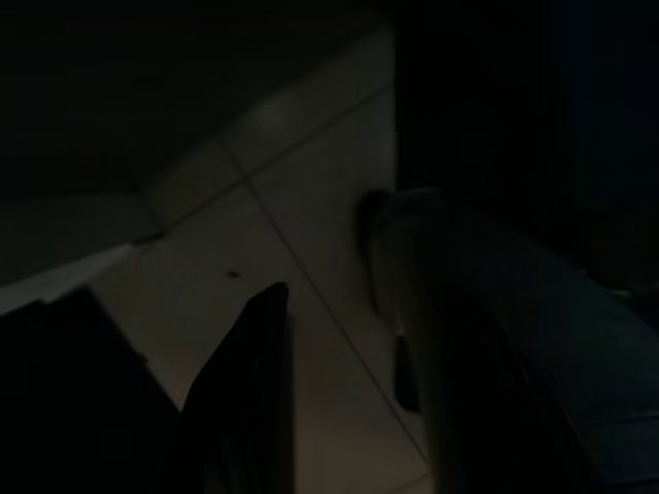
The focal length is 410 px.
Q: For this image, determine the depth of point (324, 332).
A: Roughly 63.3 centimetres.
Q: Estimate the distance between the camera and point (345, 320).
A: Roughly 62.8 centimetres.
Q: At what distance from the camera does point (313, 118) appear?
A: Roughly 56.3 centimetres.
